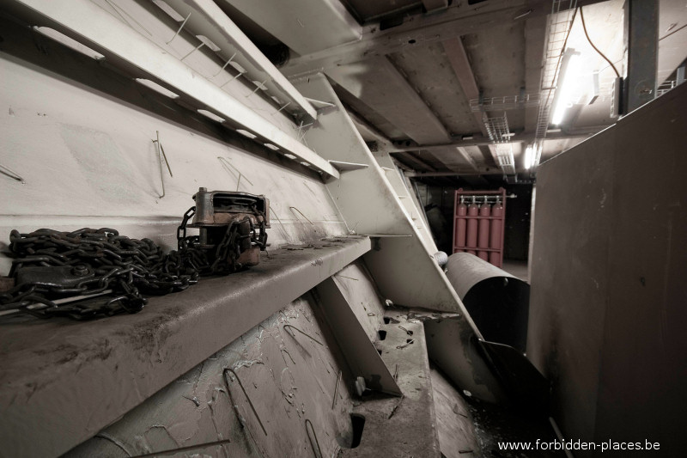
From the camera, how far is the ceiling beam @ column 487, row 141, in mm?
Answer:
About 4634 mm
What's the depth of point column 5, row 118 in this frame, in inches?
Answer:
About 41.8 in
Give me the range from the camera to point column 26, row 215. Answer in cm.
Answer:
About 104.2 cm
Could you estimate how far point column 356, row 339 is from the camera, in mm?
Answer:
About 1719 mm
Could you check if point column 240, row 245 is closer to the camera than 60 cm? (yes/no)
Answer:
No
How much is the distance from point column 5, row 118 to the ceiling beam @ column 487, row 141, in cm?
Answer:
About 491.8 cm
